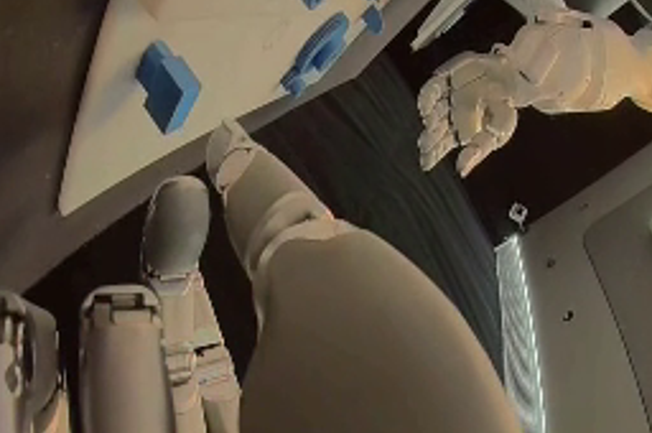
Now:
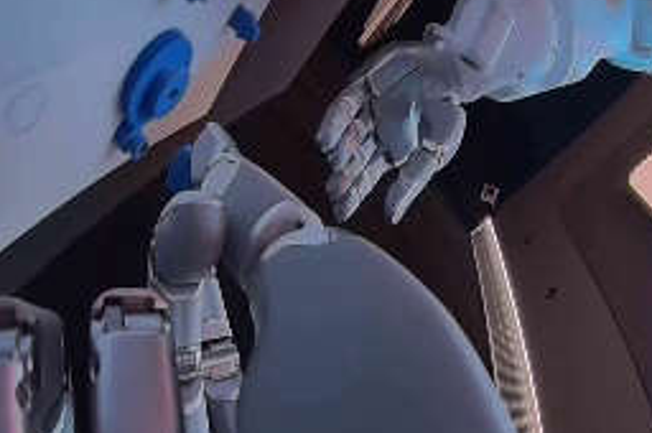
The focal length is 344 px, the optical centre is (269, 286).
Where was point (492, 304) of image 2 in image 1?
[510, 317]
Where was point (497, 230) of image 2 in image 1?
[522, 249]
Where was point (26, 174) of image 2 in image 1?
[243, 81]
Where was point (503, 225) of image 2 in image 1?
[528, 246]
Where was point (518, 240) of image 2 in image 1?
[541, 262]
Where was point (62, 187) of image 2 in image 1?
[243, 102]
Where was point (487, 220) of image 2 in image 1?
[513, 238]
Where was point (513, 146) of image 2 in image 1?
[545, 171]
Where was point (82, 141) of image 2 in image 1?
[270, 72]
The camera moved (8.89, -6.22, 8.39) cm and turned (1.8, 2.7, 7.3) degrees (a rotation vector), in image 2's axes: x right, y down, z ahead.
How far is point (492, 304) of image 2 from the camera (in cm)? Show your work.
Match in image 1: (510, 317)
Lens distortion: too large to triangulate
Estimated depth ~ 207.9 cm
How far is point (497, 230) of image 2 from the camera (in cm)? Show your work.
Match in image 1: (522, 249)
Lens distortion: too large to triangulate
Estimated depth ~ 251.5 cm
